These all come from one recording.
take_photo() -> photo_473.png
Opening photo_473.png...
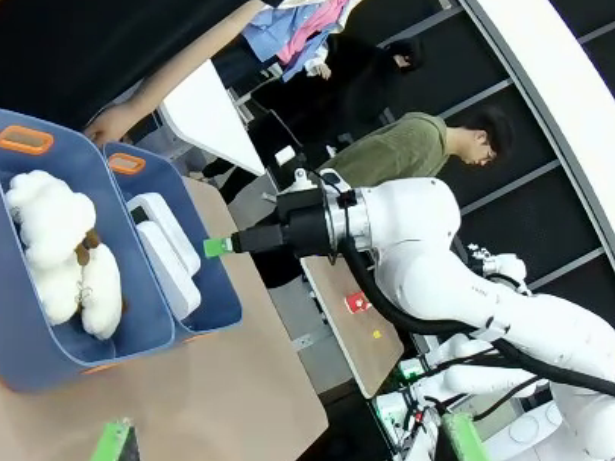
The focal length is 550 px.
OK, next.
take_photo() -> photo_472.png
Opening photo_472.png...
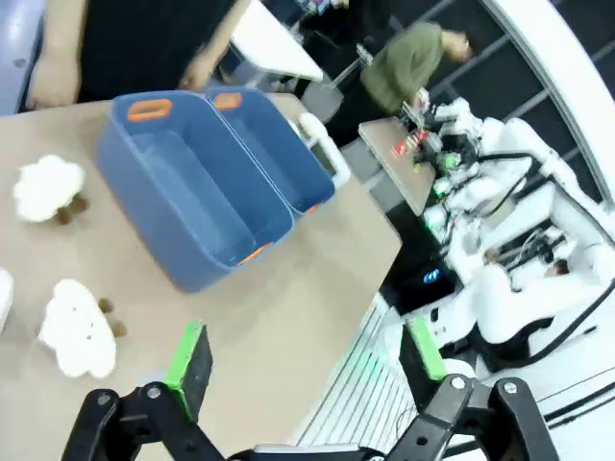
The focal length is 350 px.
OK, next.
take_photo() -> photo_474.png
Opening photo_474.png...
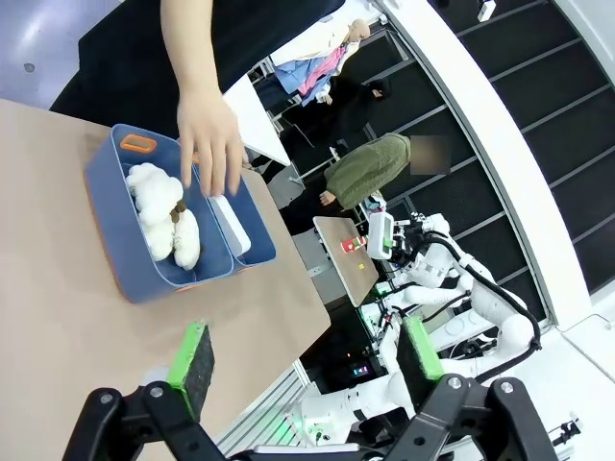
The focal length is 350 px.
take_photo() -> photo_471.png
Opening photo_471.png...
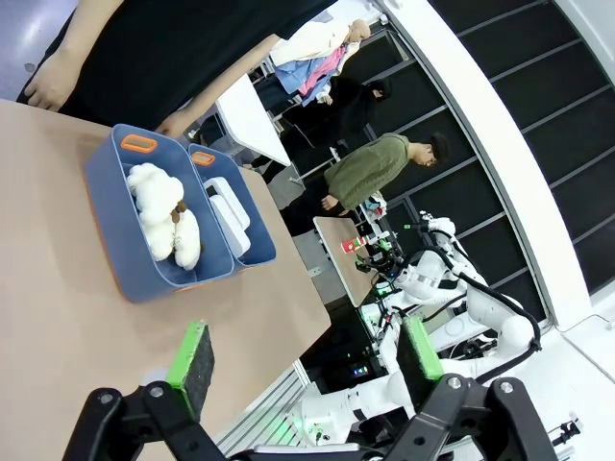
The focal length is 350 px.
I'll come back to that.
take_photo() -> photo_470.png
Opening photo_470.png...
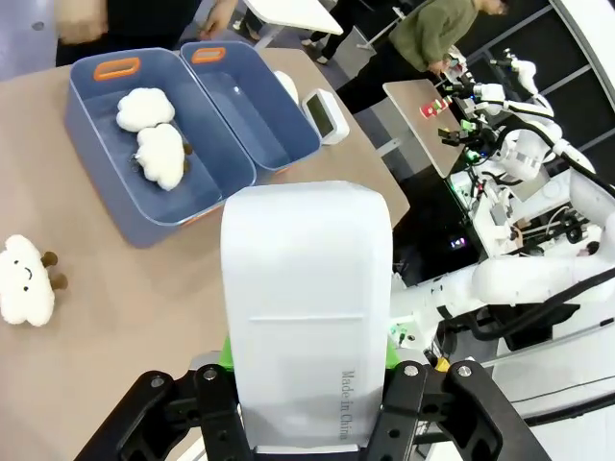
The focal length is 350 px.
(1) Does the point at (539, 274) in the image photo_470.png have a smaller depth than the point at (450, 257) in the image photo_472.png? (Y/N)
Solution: Y
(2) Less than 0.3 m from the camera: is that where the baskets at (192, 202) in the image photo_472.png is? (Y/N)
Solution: N
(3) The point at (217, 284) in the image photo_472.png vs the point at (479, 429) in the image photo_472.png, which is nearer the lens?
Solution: point at (479, 429) in the image photo_472.png
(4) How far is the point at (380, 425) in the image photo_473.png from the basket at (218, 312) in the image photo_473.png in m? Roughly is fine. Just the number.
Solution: 1.4
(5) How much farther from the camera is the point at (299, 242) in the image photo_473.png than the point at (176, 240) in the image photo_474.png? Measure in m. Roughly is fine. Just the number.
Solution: 0.1
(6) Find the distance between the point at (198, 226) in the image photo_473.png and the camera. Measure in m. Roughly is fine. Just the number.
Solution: 0.8
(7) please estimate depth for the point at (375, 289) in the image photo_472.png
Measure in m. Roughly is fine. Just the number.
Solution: 0.8
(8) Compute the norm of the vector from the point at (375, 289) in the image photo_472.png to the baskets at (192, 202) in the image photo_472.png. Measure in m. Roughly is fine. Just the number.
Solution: 0.5
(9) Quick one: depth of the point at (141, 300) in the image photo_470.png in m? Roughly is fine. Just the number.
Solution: 0.4
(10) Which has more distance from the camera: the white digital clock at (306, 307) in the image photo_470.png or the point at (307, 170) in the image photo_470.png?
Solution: point at (307, 170) in the image photo_470.png
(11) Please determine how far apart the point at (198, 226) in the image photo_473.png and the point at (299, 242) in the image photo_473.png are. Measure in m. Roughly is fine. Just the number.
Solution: 0.2
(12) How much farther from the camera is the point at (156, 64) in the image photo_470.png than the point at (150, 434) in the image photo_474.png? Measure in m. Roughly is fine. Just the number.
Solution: 0.4
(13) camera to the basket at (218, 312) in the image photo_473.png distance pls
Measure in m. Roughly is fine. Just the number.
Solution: 0.8
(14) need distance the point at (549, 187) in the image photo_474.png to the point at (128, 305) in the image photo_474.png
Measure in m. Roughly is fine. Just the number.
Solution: 4.4
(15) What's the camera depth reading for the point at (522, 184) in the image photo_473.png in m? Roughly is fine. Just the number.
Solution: 4.2
